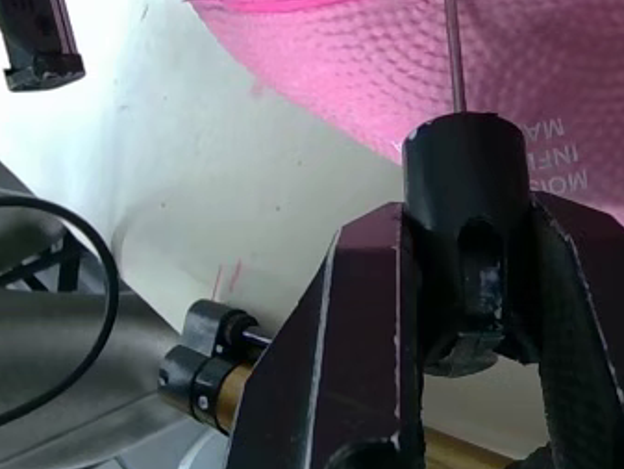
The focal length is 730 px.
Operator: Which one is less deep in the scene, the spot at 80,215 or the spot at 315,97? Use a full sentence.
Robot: Out of the spot at 80,215 and the spot at 315,97, closest to the camera is the spot at 315,97.
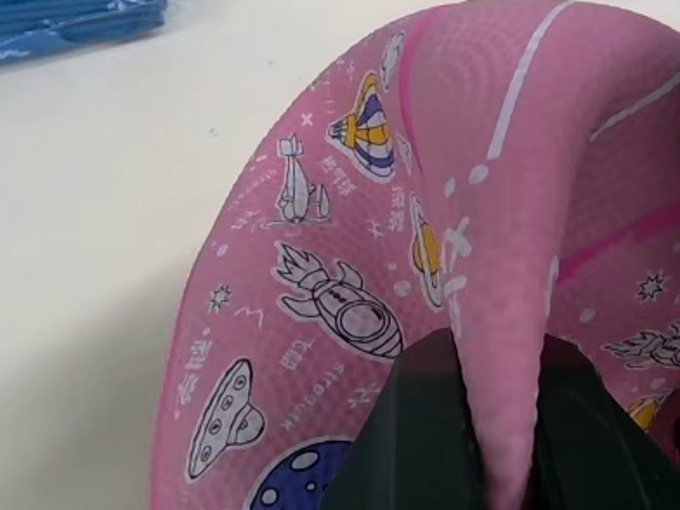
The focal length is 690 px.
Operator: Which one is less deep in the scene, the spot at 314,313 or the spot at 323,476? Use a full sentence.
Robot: Out of the spot at 314,313 and the spot at 323,476, closest to the camera is the spot at 323,476.
